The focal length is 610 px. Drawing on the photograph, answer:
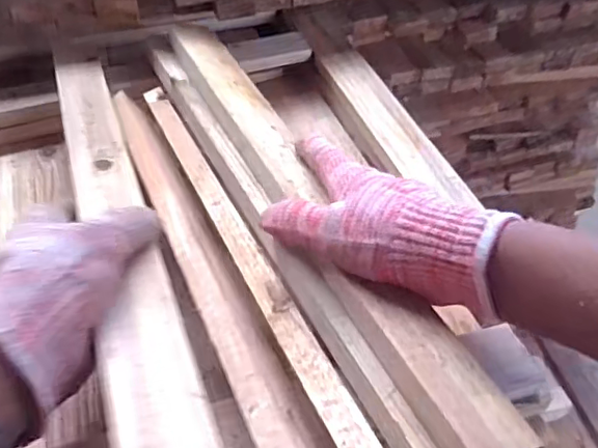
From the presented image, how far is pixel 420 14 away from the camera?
0.747m

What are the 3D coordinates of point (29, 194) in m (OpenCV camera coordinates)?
(-0.232, -0.025, 0.507)

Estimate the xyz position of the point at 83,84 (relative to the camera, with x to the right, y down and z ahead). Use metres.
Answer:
(-0.189, -0.123, 0.522)

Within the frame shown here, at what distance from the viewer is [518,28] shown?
77.6 cm

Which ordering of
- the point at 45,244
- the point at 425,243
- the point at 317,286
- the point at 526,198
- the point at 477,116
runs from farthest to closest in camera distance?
the point at 526,198, the point at 477,116, the point at 317,286, the point at 425,243, the point at 45,244

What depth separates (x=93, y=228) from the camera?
308 mm

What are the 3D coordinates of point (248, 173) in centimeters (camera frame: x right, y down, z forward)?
(-3.7, -3.7, 44.4)

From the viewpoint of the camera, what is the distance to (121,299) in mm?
308

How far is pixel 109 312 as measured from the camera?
0.300 metres

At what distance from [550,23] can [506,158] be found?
21.1cm

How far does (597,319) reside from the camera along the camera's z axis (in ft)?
0.945

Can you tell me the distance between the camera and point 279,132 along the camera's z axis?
1.552 ft

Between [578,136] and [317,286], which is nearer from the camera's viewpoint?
[317,286]

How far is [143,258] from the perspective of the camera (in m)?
0.332

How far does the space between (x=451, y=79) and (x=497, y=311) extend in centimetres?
52.8

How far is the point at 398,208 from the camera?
33.7 centimetres

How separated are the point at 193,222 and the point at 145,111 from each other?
17.7 cm

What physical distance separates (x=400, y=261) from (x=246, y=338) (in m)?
0.093

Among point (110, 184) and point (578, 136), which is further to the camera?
point (578, 136)

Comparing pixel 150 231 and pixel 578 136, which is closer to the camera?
pixel 150 231

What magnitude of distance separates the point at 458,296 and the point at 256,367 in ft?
0.385

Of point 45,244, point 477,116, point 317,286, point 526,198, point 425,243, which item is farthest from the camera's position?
point 526,198

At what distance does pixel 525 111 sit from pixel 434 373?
65.1 centimetres
